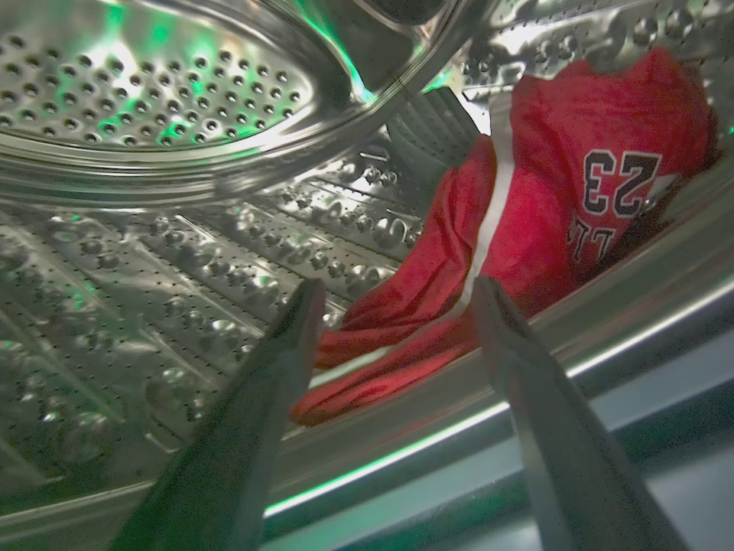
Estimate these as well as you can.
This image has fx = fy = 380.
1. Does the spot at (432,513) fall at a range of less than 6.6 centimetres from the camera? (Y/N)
N.
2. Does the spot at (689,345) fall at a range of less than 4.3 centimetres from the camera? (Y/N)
N.
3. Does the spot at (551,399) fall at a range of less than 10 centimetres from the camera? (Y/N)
Y.
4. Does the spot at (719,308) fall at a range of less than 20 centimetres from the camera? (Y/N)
Y.
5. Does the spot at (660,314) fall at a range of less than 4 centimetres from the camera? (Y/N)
N.
